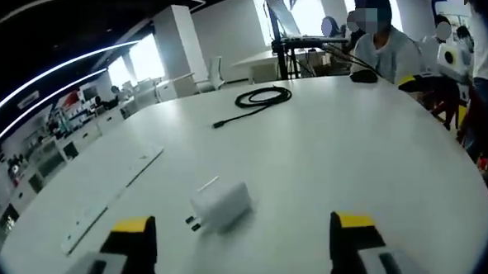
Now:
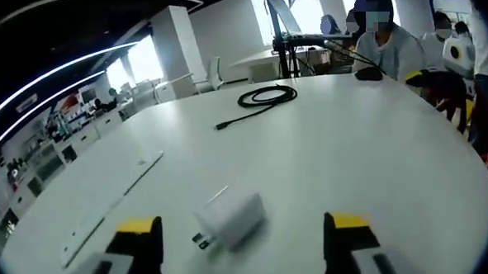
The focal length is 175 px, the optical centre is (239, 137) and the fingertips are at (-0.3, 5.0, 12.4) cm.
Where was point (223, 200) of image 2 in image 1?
[214, 188]
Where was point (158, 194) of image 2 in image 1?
[158, 186]
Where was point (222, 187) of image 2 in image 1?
[213, 177]
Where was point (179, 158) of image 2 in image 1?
[180, 155]
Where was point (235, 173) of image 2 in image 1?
[229, 167]
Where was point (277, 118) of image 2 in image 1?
[272, 118]
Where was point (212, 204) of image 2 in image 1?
[204, 191]
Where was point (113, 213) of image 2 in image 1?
[115, 204]
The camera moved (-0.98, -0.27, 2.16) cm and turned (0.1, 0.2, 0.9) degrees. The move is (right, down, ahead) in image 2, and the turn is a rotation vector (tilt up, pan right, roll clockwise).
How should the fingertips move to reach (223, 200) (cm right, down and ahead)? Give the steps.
In image 1: (214, 188)
Lens distortion: too large to triangulate
Depth ≈ 13.0 cm
Right of the camera ≈ -1.2 cm
Down from the camera ≈ 5.0 cm
From the fingertips = (right, down, depth) - fingertips = (-1.2, 5.0, 13.0) - (-0.3, 5.0, 12.4) = (-0.9, 0.0, 0.6) cm
Between the fingers? maybe
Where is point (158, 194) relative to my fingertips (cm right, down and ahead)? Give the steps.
In image 1: (158, 186)
Lens distortion: too large to triangulate
Depth ≈ 21.6 cm
Right of the camera ≈ -11.2 cm
Down from the camera ≈ 8.0 cm
From the fingertips = (right, down, depth) - fingertips = (-11.2, 8.0, 21.6) - (-0.3, 5.0, 12.4) = (-10.9, 3.0, 9.2) cm
Between the fingers? no
